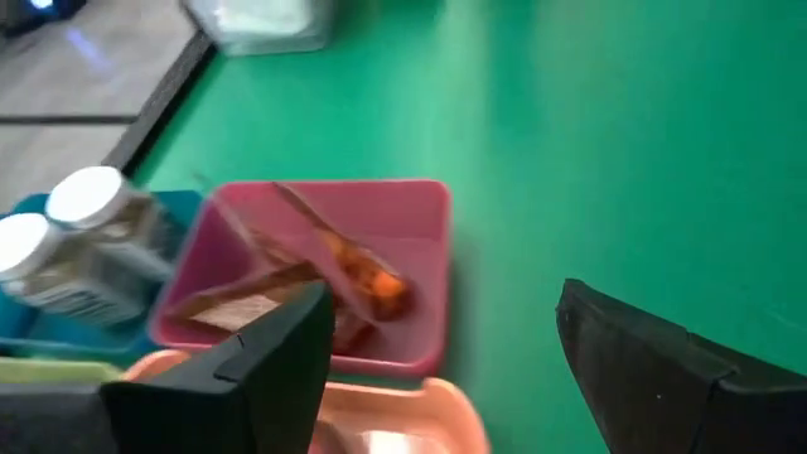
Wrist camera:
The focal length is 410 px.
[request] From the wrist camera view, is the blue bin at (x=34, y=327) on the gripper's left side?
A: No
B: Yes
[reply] B: Yes
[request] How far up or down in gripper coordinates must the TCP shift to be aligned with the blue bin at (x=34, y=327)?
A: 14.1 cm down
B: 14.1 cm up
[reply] A: 14.1 cm down
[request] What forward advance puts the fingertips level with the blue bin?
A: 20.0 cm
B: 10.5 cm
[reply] A: 20.0 cm
